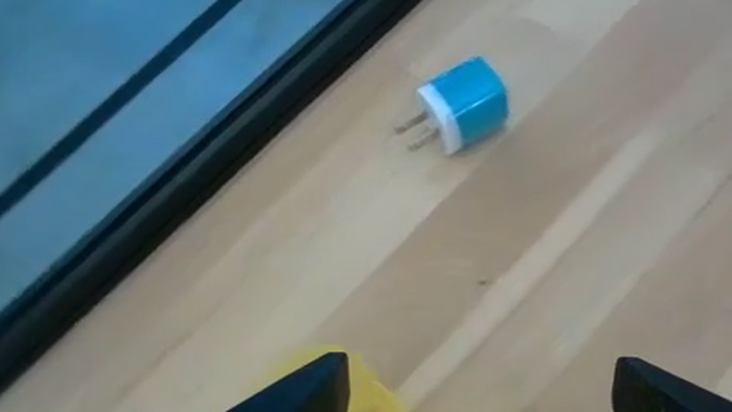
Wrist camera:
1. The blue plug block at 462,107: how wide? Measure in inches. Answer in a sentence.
The blue plug block at 462,107 measures 1.5 in across.
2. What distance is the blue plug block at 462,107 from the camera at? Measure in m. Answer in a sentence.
The blue plug block at 462,107 has a depth from the camera of 0.243 m.
